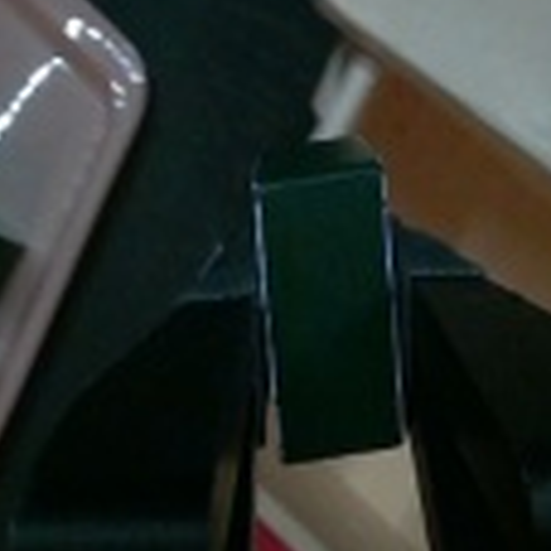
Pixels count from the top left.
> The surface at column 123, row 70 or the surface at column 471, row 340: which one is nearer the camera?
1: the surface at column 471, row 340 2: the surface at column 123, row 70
1
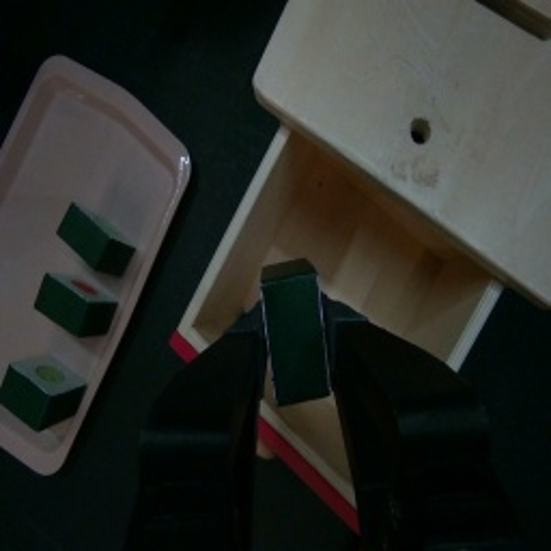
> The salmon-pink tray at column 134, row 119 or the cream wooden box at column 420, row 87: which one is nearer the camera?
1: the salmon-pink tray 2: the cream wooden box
2
